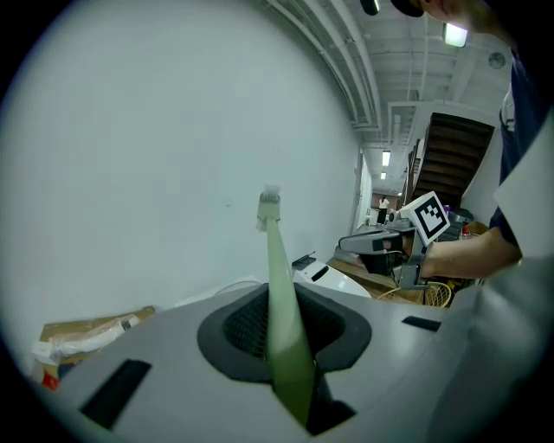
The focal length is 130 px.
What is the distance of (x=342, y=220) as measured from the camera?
6.873 ft

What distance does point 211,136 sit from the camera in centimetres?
42.7

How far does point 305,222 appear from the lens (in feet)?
3.660

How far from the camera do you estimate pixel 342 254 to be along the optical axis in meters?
1.996

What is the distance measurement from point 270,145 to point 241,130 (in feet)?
0.619

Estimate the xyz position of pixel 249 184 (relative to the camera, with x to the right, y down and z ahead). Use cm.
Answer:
(-13.3, -17.6, 61.2)

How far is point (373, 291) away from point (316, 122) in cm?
198.1

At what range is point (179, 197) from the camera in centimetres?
39.5

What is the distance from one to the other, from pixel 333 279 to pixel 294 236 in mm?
481

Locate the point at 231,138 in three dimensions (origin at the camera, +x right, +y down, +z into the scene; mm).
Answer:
(-196, -353, 491)

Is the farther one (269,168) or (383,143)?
(383,143)

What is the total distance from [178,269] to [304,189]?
0.932 metres

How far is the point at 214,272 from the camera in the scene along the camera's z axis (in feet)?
1.792

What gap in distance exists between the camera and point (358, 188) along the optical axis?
2540 mm

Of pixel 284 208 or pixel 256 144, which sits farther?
pixel 284 208

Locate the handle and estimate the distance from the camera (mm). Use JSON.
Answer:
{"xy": [282, 294], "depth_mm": 92}

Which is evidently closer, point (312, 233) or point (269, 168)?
point (269, 168)

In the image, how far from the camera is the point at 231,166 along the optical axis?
523 mm
